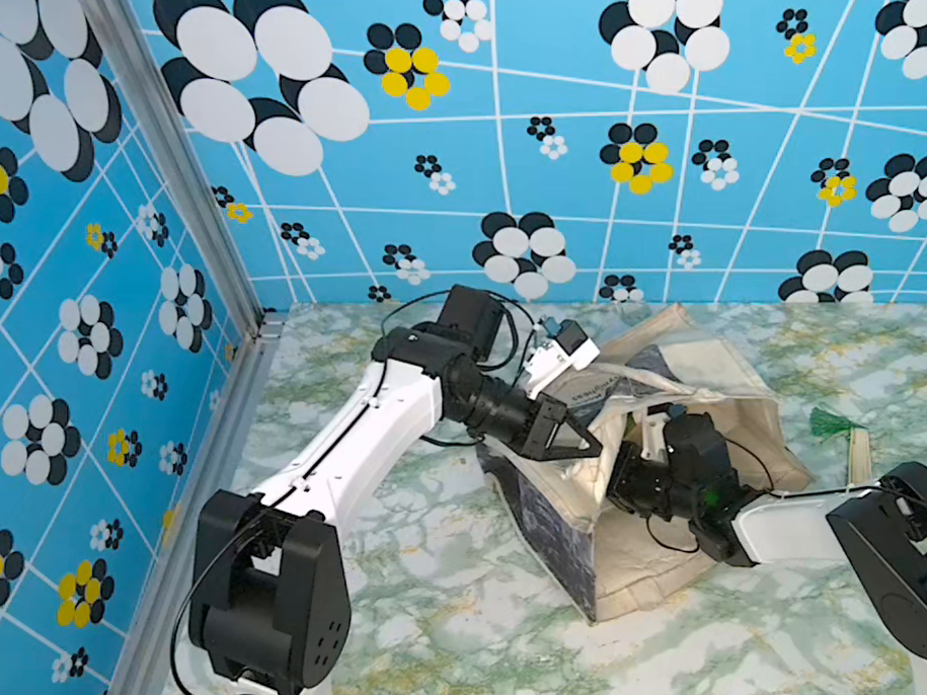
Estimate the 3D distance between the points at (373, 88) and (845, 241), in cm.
73.1
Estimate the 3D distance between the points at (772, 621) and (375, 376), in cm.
58.5
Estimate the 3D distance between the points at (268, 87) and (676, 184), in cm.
56.6
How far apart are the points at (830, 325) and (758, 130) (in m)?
0.368
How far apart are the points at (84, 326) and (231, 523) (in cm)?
52.1
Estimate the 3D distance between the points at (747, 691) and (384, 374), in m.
0.561
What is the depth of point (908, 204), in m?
1.101
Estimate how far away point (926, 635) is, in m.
0.535
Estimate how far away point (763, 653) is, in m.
0.883
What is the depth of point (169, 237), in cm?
103.6
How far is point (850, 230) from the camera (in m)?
1.136
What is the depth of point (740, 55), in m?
0.937
